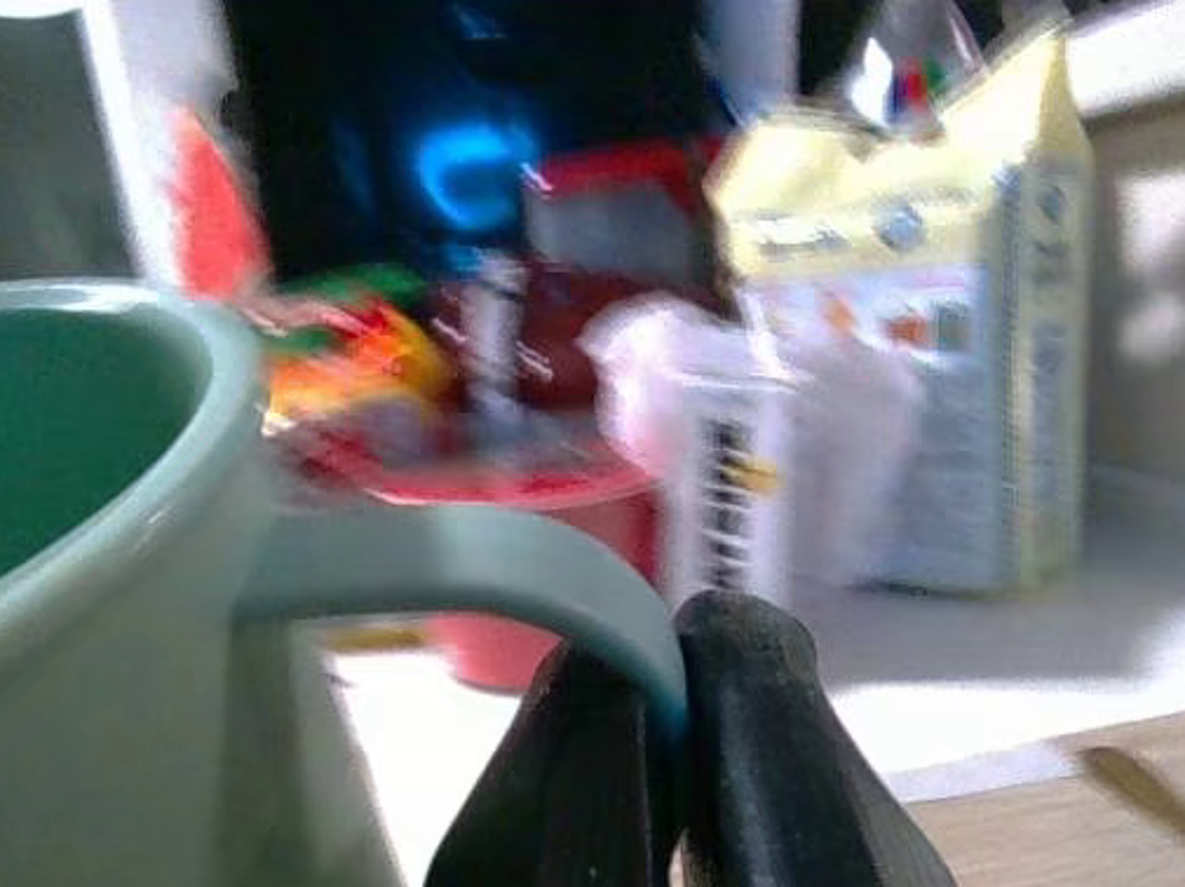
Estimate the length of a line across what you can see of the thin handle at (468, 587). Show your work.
Actual size ≈ 3.5 cm
Endpoints: (271, 534), (678, 645)
Apparent size = √((678 - 271)² + (645 - 534)²) = 422 px
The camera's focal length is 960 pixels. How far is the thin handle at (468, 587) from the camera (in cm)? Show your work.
Depth = focal length × actual size / apparent size = 960 × 3.5 / 422 = 8.0 cm
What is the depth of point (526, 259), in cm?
46.3
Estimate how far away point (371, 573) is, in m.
0.074
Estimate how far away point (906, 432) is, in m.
0.384
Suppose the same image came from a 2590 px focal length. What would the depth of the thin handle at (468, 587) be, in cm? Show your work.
Depth = focal length × actual size / apparent size = 2590 × 3.5 / 422 = 21.5 cm
